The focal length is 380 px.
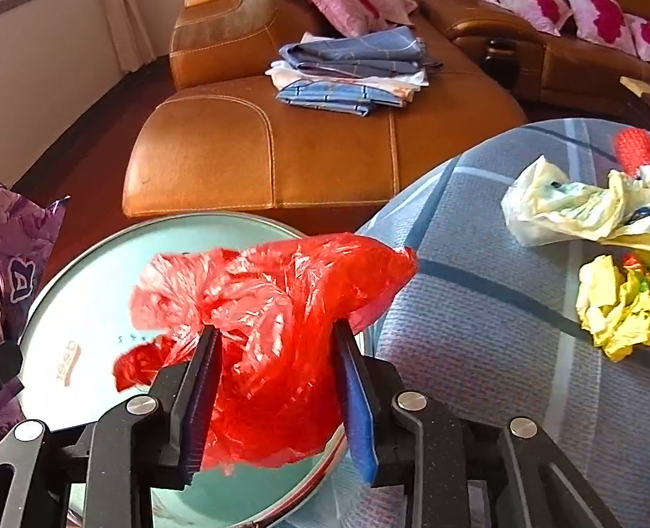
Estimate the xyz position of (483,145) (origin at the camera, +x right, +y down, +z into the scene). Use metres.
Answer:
(0.137, -0.097, 0.294)

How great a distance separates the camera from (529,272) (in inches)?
7.90

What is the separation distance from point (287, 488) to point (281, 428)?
0.205ft

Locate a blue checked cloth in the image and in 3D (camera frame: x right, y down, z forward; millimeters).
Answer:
(492, 356), at (81, 45, 167)

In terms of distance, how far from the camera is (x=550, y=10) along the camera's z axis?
1456 millimetres

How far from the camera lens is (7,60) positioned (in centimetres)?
108.3

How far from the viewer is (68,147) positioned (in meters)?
1.61

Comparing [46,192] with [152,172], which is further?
[46,192]

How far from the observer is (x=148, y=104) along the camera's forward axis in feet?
6.35

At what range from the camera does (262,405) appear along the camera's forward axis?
11.1 centimetres

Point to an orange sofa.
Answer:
(306,140)

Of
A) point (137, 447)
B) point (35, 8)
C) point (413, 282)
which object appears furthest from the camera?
point (35, 8)

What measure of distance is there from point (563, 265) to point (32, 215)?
30.1 centimetres

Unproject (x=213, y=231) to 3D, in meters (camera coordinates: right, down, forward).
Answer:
(-0.082, -0.024, 0.272)

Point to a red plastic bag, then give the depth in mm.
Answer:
(269,313), 120 mm

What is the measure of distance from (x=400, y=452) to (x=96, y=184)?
1.69 m

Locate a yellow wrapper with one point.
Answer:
(629,308)

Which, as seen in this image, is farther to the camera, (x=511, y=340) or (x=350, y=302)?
(x=511, y=340)

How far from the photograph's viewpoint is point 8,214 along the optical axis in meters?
0.14

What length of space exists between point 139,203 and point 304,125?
16.32 inches

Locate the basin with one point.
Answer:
(78,326)

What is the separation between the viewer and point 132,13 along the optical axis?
1.84 m
